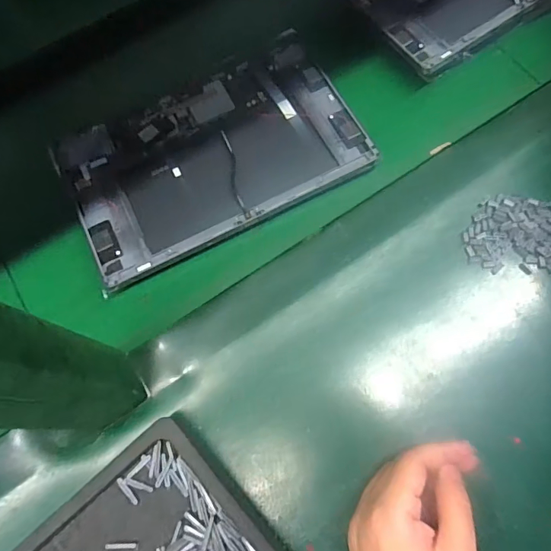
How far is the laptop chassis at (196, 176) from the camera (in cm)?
38.8
